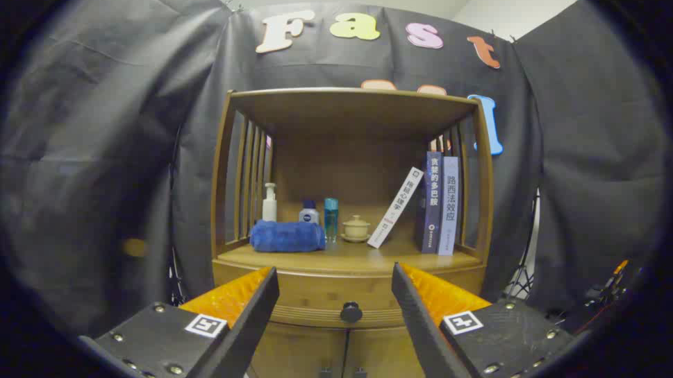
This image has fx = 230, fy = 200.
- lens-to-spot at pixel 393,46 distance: 79.8 centimetres
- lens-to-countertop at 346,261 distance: 44.5 centimetres
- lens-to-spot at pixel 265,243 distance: 46.2 centimetres
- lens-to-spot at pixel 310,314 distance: 36.0 centimetres
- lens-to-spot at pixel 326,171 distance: 74.8 centimetres
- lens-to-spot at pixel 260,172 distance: 64.8 centimetres
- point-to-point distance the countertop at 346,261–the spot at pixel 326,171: 38.7 centimetres
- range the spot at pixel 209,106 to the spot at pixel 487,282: 144.6 centimetres
